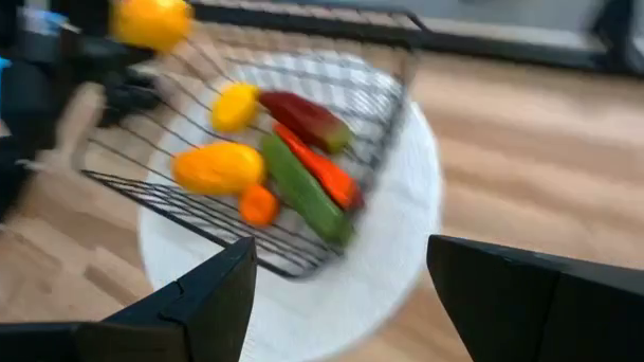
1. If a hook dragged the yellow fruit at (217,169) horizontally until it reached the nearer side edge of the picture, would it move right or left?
left
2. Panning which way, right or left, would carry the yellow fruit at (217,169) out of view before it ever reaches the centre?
right
